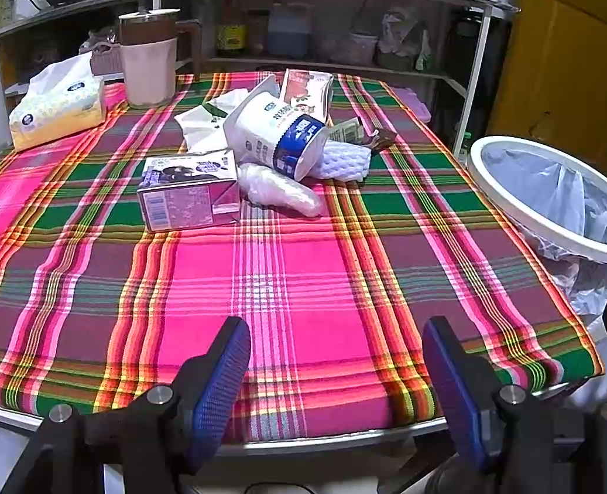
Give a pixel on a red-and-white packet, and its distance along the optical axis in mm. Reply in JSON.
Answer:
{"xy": [305, 93], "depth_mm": 349}

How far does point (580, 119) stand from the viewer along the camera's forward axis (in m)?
1.048

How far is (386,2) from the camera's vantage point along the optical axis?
1.146m

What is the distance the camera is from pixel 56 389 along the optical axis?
14.6 cm

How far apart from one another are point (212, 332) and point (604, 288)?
0.363m

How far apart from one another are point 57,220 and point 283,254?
0.198 metres

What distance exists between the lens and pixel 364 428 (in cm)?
14.7

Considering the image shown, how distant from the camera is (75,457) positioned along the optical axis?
0.183ft

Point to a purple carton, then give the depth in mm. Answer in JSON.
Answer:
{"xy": [188, 197], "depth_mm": 236}

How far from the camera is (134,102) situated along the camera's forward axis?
0.444 meters

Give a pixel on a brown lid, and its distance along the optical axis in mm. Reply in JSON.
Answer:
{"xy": [148, 27], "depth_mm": 375}

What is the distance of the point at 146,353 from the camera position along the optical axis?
0.565 ft

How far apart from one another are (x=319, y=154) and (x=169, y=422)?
9.49 inches

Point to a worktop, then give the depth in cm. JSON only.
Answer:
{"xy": [284, 288], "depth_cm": 21.3}

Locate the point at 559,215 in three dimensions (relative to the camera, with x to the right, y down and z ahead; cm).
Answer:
(35.9, -4.0, 41.3)

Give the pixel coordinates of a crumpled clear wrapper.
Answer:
[279, 190]

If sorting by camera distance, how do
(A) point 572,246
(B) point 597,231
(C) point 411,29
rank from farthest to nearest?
(C) point 411,29
(B) point 597,231
(A) point 572,246

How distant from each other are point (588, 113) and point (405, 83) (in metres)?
0.789

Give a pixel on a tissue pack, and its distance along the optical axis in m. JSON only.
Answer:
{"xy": [55, 108], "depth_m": 0.346}

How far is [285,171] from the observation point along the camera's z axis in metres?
0.264

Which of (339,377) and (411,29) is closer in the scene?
(339,377)

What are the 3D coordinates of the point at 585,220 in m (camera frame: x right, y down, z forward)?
(0.386, -0.033, 0.384)

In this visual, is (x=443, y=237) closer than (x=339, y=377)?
No
